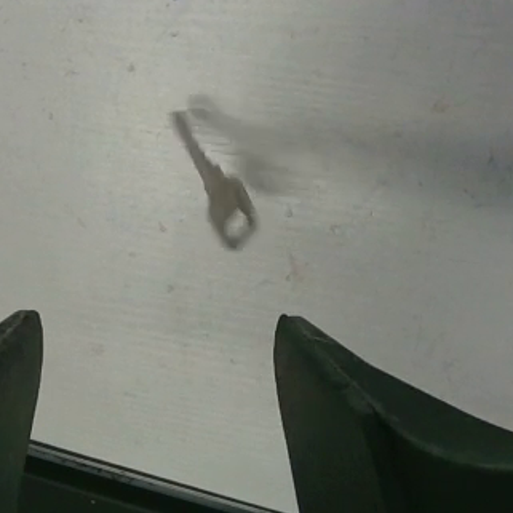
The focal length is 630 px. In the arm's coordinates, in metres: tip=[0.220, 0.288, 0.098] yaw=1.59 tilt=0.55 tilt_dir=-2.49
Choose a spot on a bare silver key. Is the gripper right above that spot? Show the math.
Bare silver key: pixel (230, 203)
Going straight down, the gripper lands at: (249, 195)
Gap right in the picture ≈ -0.007 m
Gap up in the picture ≈ -0.005 m
Picture right, in the arm's axes = (cos(yaw), sin(yaw)) = (cos(1.59), sin(1.59)) = (-0.019, 1.000)
Picture up, in the arm's axes = (-sin(yaw), cos(yaw)) = (-1.000, -0.019)
Move = gap right · picture right + gap up · picture up = -0.007 · (-0.019, 1.000) + (-0.005) · (-1.000, -0.019) = (0.005, -0.007) m
Goal = tip + move = (0.220, 0.288) + (0.005, -0.007) = (0.225, 0.281) m
Length of the move = √(0.005² + (-0.007)²) = 0.009 m
Lined up (within 0.02 m)? 0.009 < 0.02, so yes
